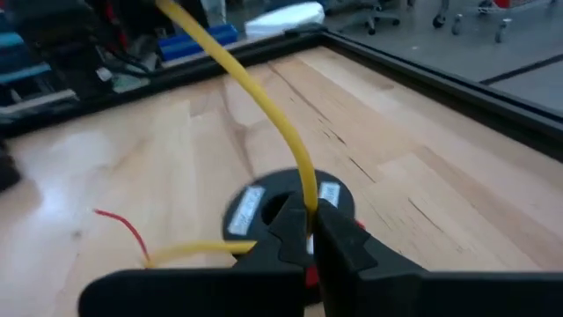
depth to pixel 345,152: 228 mm
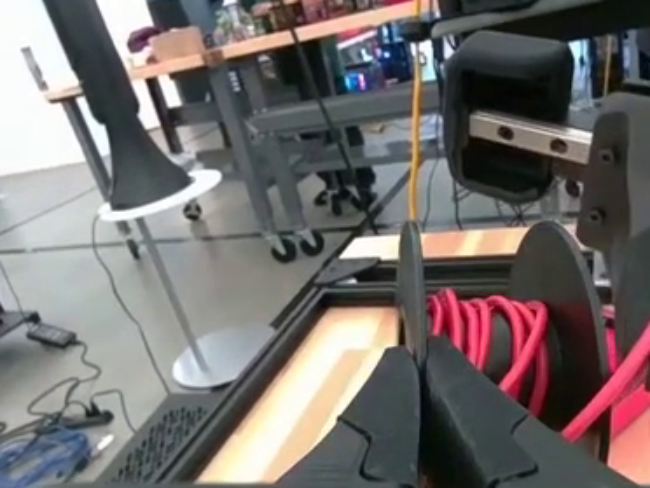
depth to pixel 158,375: 2108 mm
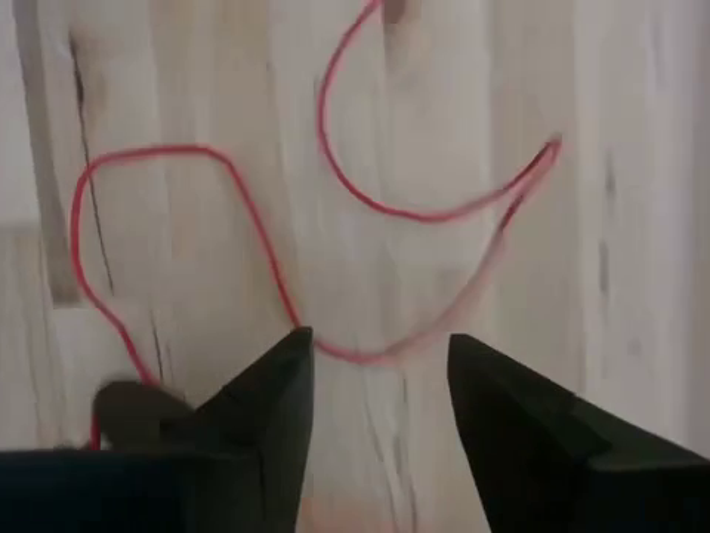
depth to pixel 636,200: 224 mm
